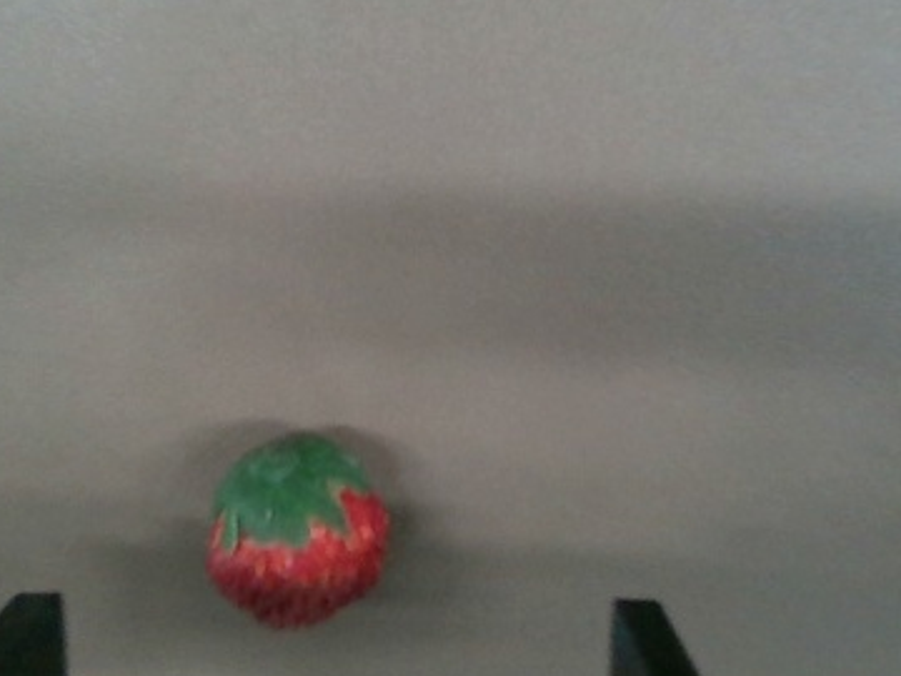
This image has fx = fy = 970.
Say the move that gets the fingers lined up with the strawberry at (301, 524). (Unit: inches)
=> 0.3 to the left / 0.6 up
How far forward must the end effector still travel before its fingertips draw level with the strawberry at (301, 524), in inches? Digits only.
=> 0.3
